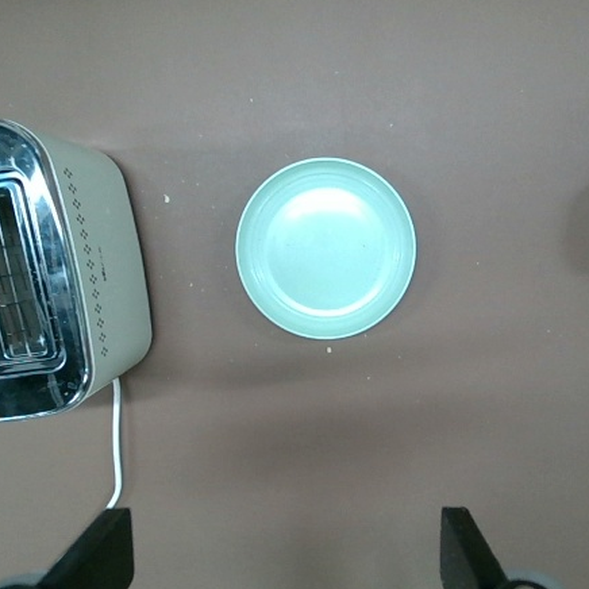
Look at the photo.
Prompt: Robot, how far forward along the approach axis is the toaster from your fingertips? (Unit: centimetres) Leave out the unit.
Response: 28.0

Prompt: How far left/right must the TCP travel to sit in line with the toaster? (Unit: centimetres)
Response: left: 24.7

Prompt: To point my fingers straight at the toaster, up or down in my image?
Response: up

